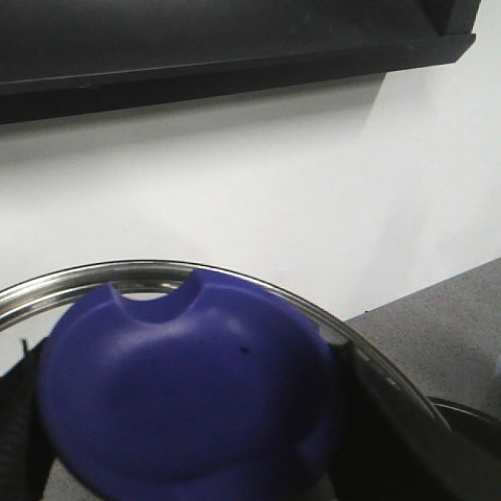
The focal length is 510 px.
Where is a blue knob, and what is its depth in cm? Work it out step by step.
Position in the image: (192, 394)
Endpoints: (39, 385), (335, 385)
Apparent span = 335 − 39 = 296 px
True span ≈ 5.4 cm
Depth = focal length × true span / apparent span = 510 × 5.4 / 296 = 9.3 cm
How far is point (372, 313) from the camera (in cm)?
61.1
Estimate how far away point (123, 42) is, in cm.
28.4
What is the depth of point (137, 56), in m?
0.29
